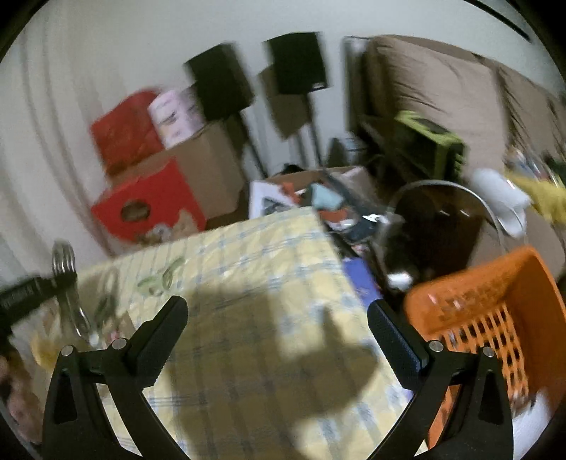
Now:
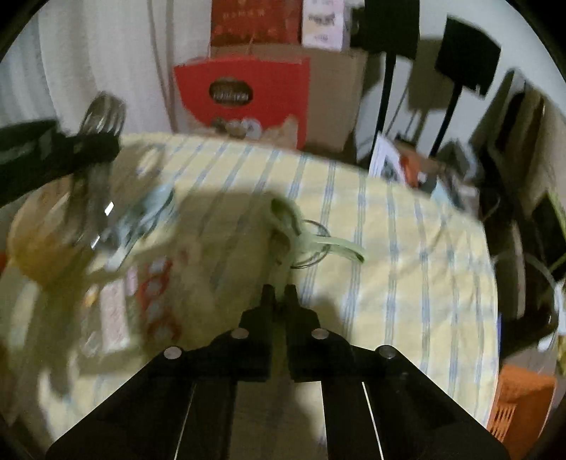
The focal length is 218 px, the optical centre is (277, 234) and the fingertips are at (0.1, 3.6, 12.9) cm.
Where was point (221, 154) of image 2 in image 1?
[143, 258]
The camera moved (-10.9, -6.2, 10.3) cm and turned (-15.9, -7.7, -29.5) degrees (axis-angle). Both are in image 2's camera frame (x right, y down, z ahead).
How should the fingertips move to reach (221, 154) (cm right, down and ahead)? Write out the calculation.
In image 1: (143, 258)
Lens distortion: too large to triangulate
Depth by eye ≈ 20.6 cm
Right of the camera ≈ -5.6 cm
Down from the camera ≈ -8.1 cm
Offset = (right, down, depth) − fingertips = (-5.6, -8.1, 20.6) − (0.1, 3.6, 12.9) = (-5.7, -11.7, 7.7) cm
Between the fingers? no
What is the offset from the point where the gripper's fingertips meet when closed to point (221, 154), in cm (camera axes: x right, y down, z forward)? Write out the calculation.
In image 1: (143, 258)
Lens distortion: too large to triangulate
Depth by eye ≈ 20.7 cm
Right of the camera ≈ -5.7 cm
Down from the camera ≈ -8.2 cm
Offset = (right, down, depth) − fingertips = (-5.7, -8.2, 20.7) − (0.1, 3.6, 12.9) = (-5.8, -11.8, 7.8) cm
Between the fingers? no
